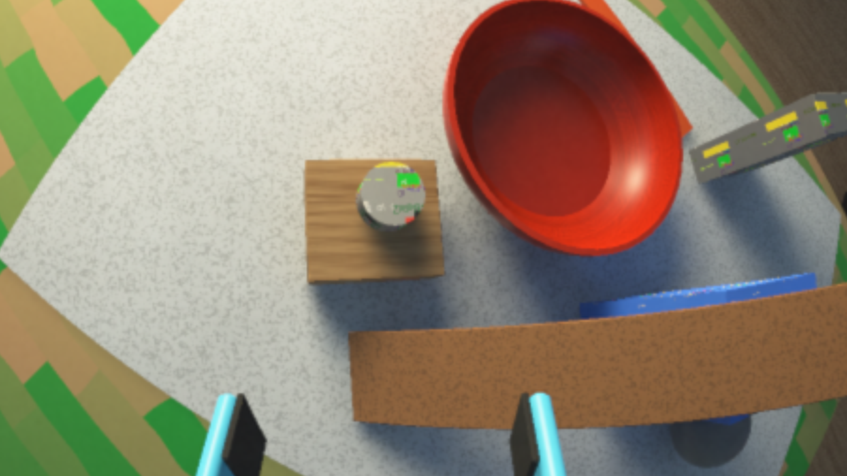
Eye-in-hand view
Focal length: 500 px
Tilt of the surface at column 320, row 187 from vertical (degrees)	90
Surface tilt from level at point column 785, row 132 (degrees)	90
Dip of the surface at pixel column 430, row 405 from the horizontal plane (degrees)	41
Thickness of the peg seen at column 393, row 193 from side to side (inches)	1.2
